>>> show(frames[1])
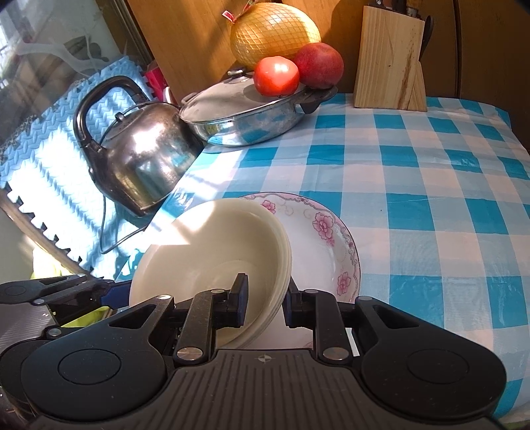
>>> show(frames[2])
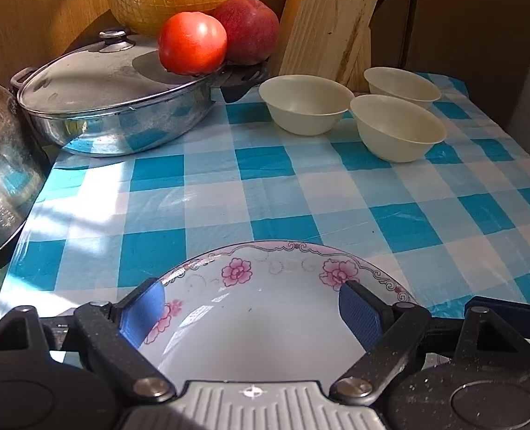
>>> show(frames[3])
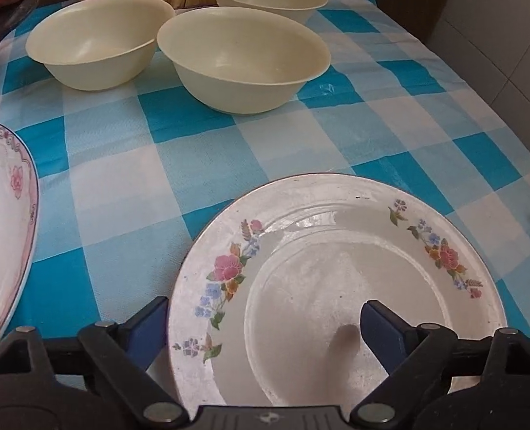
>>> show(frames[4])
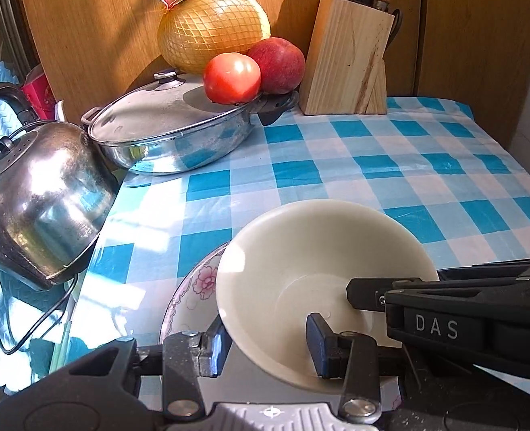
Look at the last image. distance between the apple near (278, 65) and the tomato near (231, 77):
8 centimeters
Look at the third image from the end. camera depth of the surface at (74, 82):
30 centimeters
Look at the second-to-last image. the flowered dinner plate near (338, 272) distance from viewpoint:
16 centimeters
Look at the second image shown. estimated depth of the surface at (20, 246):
26 centimeters
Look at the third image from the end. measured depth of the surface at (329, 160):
36 centimeters
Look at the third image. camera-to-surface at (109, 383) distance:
7 centimeters
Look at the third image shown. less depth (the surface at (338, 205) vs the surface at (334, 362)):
The surface at (334, 362)
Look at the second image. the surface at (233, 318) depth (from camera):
20 centimeters
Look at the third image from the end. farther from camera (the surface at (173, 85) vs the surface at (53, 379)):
The surface at (173, 85)
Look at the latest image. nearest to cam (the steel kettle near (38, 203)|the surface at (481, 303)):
The surface at (481, 303)
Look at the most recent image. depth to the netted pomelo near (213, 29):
32 centimeters
